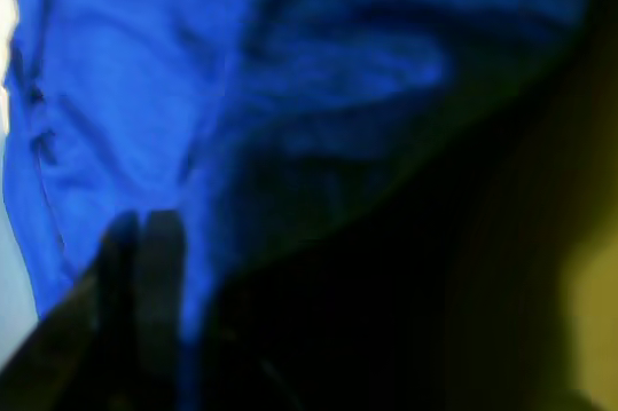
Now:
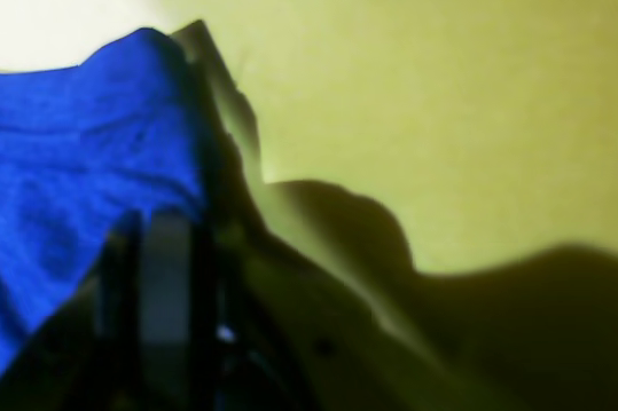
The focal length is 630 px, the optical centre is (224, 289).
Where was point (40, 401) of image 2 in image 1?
on the gripper
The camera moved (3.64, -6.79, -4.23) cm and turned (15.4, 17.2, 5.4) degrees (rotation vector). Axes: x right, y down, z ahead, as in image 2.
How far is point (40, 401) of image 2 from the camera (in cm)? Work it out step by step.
Same point in image 1: it moves with the camera, so can't triangulate
Depth by eye ≈ 7.4 cm
